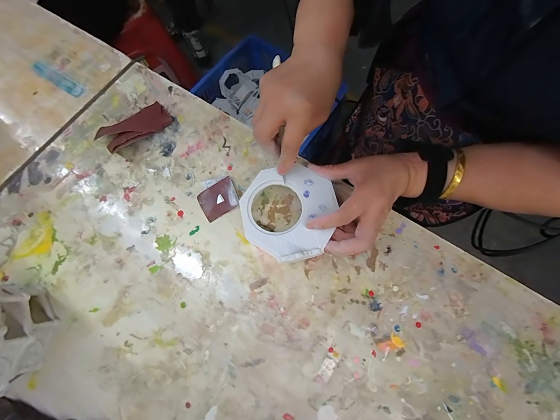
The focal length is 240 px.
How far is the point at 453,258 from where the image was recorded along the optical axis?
304 millimetres

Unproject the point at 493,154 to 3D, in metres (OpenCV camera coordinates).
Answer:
(0.230, -0.059, 0.261)

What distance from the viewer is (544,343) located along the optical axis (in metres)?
0.27

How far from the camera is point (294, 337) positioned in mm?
287

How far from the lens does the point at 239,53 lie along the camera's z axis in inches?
37.54

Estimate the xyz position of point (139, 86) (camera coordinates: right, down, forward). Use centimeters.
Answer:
(-22.9, -20.1, 39.6)

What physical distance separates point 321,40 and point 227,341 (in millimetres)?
344

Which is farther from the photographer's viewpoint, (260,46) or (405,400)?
(260,46)

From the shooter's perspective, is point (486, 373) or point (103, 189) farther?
point (103, 189)

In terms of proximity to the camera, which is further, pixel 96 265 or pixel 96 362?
pixel 96 265

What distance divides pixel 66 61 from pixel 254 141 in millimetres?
359

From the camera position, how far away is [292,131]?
246mm

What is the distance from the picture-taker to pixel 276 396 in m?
0.27

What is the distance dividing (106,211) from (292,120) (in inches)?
11.24

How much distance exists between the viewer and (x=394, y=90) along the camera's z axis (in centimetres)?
39.1

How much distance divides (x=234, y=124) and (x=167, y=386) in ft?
1.14

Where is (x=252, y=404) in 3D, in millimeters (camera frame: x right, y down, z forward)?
(-30, 215, 271)

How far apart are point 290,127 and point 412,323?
0.861 feet

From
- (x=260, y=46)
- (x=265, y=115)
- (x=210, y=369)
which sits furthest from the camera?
(x=260, y=46)

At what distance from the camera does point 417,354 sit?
27.6 centimetres

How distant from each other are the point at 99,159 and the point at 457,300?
517 mm

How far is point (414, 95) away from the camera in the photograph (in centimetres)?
35.6

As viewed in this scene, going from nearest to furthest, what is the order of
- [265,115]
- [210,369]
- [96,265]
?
[265,115], [210,369], [96,265]
